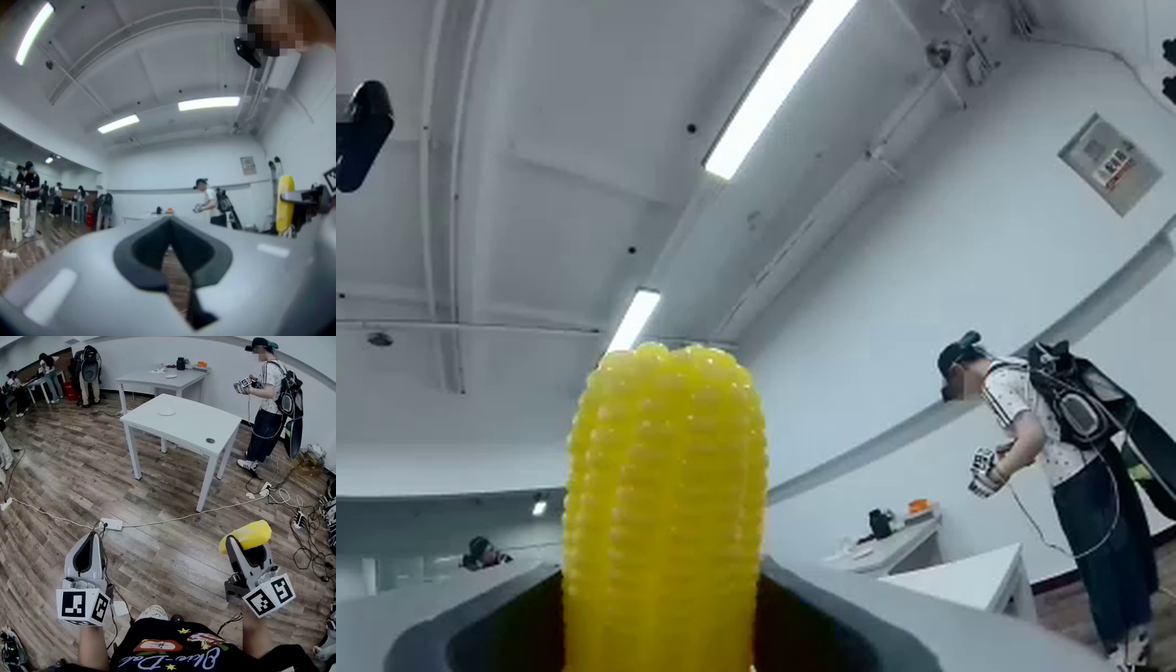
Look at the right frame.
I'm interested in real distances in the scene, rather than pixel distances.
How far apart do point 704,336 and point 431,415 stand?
3.36 m

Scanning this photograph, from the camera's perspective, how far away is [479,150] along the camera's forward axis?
1454 millimetres

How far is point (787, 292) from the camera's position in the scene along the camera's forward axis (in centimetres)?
335.2

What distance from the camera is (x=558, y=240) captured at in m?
2.30

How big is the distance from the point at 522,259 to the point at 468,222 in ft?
1.91

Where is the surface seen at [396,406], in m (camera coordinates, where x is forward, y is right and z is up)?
(2.260, -3.986, -0.639)

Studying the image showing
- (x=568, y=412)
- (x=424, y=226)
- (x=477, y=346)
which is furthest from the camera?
(x=568, y=412)

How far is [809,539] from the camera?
115.16 inches

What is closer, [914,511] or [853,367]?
[914,511]

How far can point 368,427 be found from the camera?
192.9cm

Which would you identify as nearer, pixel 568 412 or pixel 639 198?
pixel 639 198

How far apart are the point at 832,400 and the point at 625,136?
2.56 meters

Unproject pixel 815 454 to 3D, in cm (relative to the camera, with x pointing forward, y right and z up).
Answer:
(294.5, 57.6, -104.8)

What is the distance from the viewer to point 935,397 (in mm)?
2307

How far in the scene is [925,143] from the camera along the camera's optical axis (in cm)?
246.8

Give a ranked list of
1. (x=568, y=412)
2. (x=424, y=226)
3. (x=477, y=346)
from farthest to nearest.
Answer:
(x=568, y=412), (x=477, y=346), (x=424, y=226)

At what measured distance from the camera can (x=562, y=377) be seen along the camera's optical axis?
3.51 metres

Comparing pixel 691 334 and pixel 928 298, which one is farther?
pixel 691 334

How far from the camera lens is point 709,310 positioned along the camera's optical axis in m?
3.55

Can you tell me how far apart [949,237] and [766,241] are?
1.44 m

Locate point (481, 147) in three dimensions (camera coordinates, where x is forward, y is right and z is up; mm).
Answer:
(1454, -1529, 1231)

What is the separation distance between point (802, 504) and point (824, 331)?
166.1 cm

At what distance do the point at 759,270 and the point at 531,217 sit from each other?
6.318 feet
